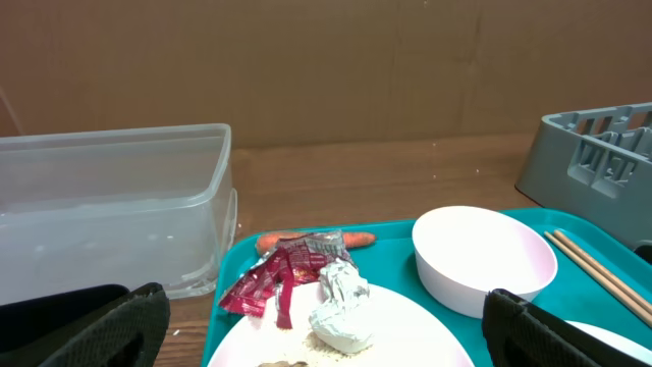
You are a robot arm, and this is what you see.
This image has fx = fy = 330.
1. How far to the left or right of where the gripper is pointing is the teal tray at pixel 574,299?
22.3 centimeters right.
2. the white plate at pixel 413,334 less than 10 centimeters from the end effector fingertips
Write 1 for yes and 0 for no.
0
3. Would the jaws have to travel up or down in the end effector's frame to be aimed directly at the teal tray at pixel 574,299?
Down.
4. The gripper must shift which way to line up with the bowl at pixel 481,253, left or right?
Right.
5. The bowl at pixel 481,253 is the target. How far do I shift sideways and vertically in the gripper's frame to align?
15.8 centimeters right, 13.8 centimeters down.
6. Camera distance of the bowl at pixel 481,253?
About 33.6 centimeters.
